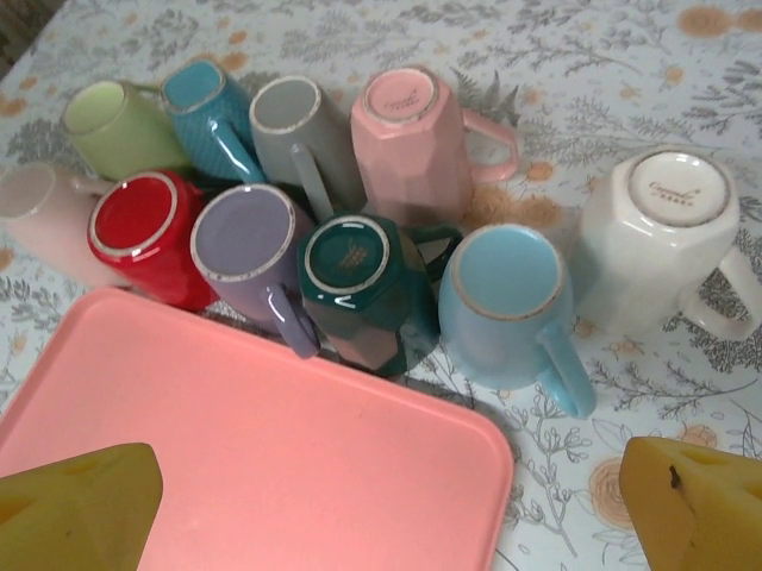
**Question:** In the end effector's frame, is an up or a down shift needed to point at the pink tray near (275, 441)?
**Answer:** Down.

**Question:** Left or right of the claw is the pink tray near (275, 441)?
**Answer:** Left.

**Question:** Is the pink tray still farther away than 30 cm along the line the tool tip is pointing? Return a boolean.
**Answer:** False

